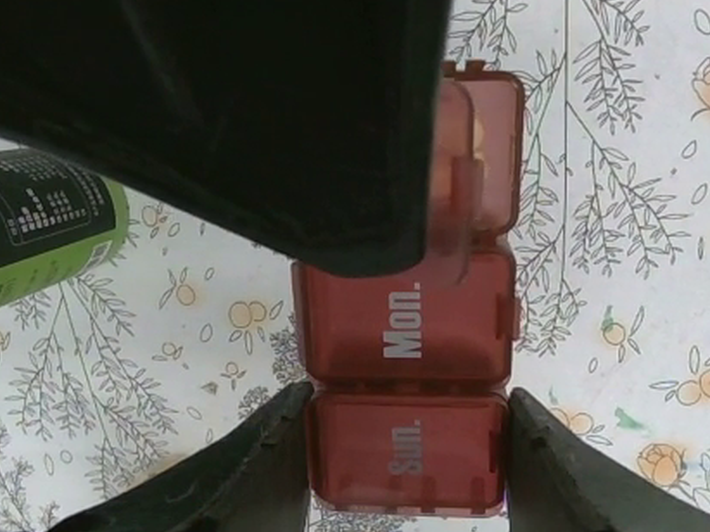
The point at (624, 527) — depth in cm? 6.7
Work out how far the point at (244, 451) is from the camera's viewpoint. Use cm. 10.1
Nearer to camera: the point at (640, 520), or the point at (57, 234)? point at (640, 520)
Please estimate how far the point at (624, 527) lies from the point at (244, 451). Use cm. 5.6
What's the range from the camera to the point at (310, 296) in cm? 12.2
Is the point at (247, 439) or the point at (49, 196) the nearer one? point at (247, 439)
